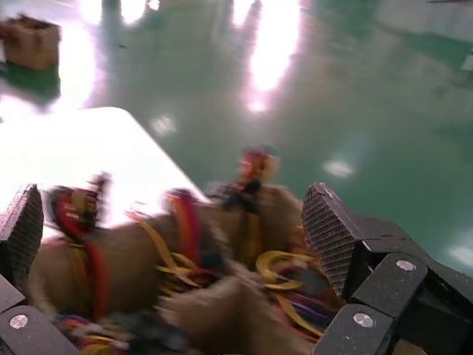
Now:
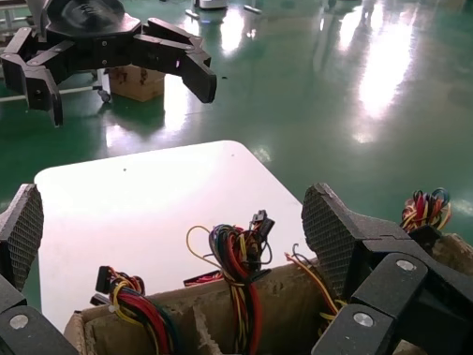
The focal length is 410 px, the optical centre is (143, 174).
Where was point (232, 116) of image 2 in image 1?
[131, 86]
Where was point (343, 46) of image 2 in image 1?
[236, 19]
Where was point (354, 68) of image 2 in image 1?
[246, 42]
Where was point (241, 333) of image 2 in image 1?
[86, 295]
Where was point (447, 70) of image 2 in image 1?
[323, 46]
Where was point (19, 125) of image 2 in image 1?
out of view
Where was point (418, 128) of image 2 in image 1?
[297, 98]
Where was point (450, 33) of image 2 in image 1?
[327, 12]
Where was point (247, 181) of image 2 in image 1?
[130, 147]
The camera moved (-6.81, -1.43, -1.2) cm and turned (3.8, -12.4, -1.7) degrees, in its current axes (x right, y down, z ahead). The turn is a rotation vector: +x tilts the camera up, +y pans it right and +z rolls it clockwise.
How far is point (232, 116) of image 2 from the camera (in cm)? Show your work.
Match in image 1: (131, 86)
Lens distortion: small
With the camera's turn undone = (131, 86) rotated by (-3.8, 12.4, 1.7) degrees = (223, 114)
Disparity in x = 223 - 232 = -9 px, too small to triangulate
Depth ≈ 250.2 cm
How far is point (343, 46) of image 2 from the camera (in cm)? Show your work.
Match in image 1: (236, 19)
Lens distortion: small
With the camera's turn undone = (236, 19) rotated by (-3.8, 12.4, 1.7) degrees = (337, 43)
Disparity in x = 337 - 343 = -6 px, too small to triangulate
Depth ≈ 357.4 cm
